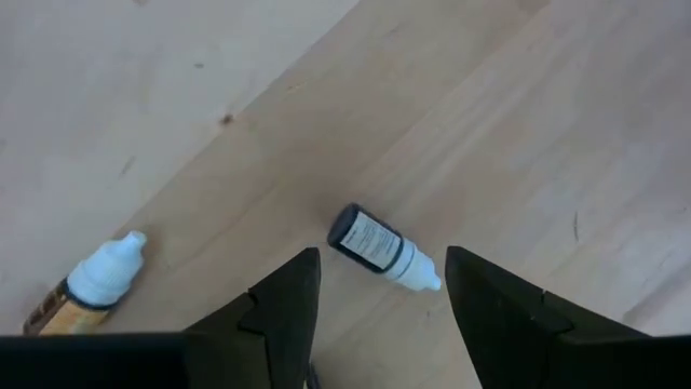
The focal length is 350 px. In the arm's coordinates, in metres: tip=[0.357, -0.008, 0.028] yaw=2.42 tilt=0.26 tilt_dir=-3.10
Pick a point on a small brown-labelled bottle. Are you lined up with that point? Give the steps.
Small brown-labelled bottle: at (363, 238)
Spot straight below the gripper: (372, 248)
Offset right in the picture ≈ -0.003 m
Offset up in the picture ≈ 0.004 m
Picture right, in the arm's axes = (cos(yaw), sin(yaw)) = (cos(2.42), sin(2.42)) = (-0.751, 0.661)
Picture up, in the arm's axes = (-sin(yaw), cos(yaw)) = (-0.661, -0.751)
Move = offset right * picture right + offset up * picture up = -0.003 * (-0.751, 0.661) + 0.004 * (-0.661, -0.751) = (0.000, -0.005) m
New position = tip + move = (0.357, -0.008) + (0.000, -0.005) = (0.357, -0.013) m
Length of the move = sqrt(0.000^2 + (-0.005)^2) = 0.005 m
Lined up (within 0.02 m)? 0.005 < 0.02, so yes
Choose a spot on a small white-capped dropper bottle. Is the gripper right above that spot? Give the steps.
Small white-capped dropper bottle: at (72, 309)
Spot straight below the gripper: (372, 248)
Offset right in the picture ≈ -0.097 m
Offset up in the picture ≈ -0.016 m
Picture right, in the arm's axes = (cos(yaw), sin(yaw)) = (cos(2.42), sin(2.42)) = (-0.751, 0.661)
Picture up, in the arm's axes = (-sin(yaw), cos(yaw)) = (-0.661, -0.751)
Move = offset right * picture right + offset up * picture up = -0.097 * (-0.751, 0.661) + (-0.016) * (-0.661, -0.751) = (0.083, -0.052) m
New position = tip + move = (0.357, -0.008) + (0.083, -0.052) = (0.440, -0.060) m
Length of the move = sqrt(0.083^2 + (-0.052)^2) = 0.098 m
Lined up (within 0.02 m)? 0.098 >= 0.02, so no
